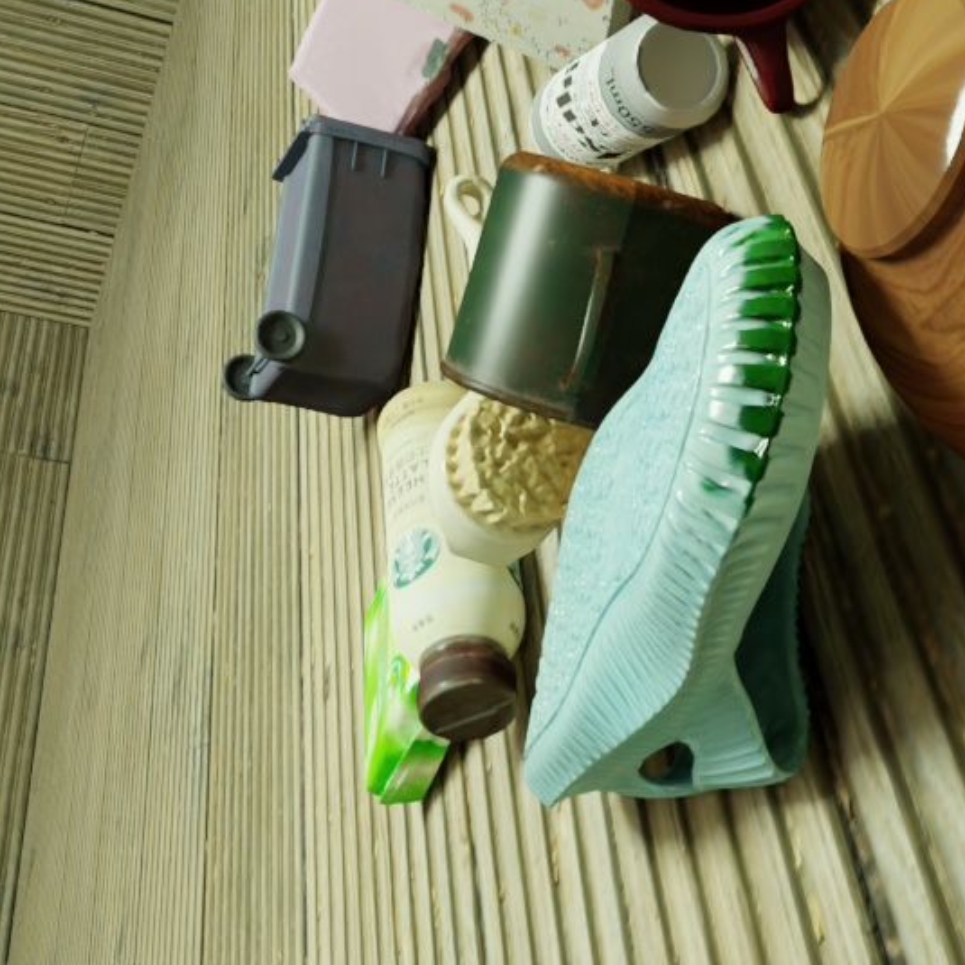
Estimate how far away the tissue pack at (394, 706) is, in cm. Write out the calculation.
Edge pixels: (382, 585), (388, 804)
True span ≈ 10.0 cm
Span in the image = √((388 - 382)² + (804 - 585)²) = 219 px
Focal length ≈ 1660 px
Distance from the camera = focal length · true span / span in the image = 1660 · 10.0 / 219 = 75.8 cm
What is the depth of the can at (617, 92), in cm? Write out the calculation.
Edge pixels: (530, 138), (727, 43)
True span ≈ 8.4 cm
Span in the image = √((727 - 530)² + (138 - 43)²) = 219 px
Distance from the camera = focal length · true span / span in the image = 1660 · 8.4 / 219 = 63.7 cm
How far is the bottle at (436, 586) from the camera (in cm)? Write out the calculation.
Edge pixels: (424, 382), (465, 743)
True span ≈ 15.3 cm
Span in the image = √((465 - 424)² + (743 - 382)²) = 363 px
Distance from the camera = focal length · true span / span in the image = 1660 · 15.3 / 363 = 70.0 cm
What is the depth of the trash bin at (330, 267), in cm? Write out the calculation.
Edge pixels: (376, 130), (307, 410)
True span ≈ 16.9 cm
Span in the image = √((376 - 307)² + (410 - 130)²) = 288 px
Distance from the camera = focal length · true span / span in the image = 1660 · 16.9 / 288 = 97.4 cm
